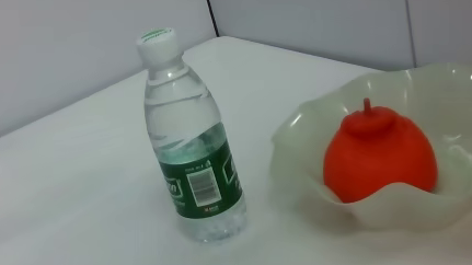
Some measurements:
<question>Report the point-to-point distance between the orange at pixel (381, 159) and the bottle at pixel (194, 157).
A. 29.7 centimetres B. 6.9 centimetres C. 14.4 centimetres D. 3.4 centimetres</question>
<answer>C</answer>
<question>Figure out the length of the bottle.
A. 28.2 centimetres B. 7.2 centimetres C. 11.4 centimetres D. 17.9 centimetres</question>
<answer>D</answer>
<question>Does a 3.9 centimetres opening suffice to grasp the bottle across its width?
A. No B. Yes</question>
<answer>A</answer>
<question>depth of the bottle
A. 32.2 centimetres B. 51.4 centimetres C. 82.1 centimetres</question>
<answer>B</answer>
